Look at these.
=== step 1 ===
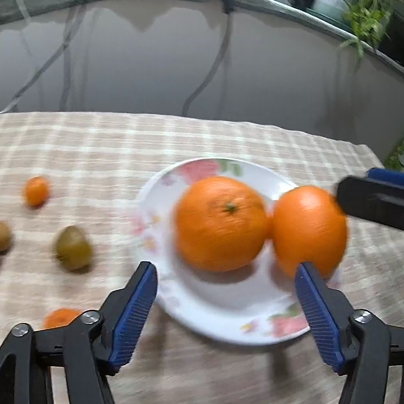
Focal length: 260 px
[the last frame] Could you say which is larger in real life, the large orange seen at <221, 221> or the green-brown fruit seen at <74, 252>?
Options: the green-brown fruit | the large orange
the large orange

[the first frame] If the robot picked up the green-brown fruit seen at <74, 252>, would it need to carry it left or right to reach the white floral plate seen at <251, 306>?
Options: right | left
right

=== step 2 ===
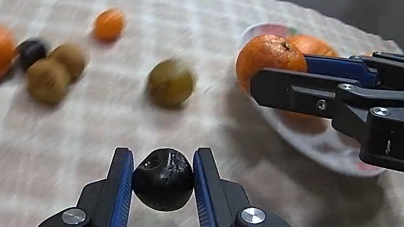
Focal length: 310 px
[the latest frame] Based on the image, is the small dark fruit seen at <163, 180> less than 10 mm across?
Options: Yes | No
No

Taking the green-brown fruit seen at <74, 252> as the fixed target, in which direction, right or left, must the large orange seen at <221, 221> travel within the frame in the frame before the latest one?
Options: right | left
left

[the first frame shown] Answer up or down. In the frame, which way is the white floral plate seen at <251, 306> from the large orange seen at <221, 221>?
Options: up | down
down

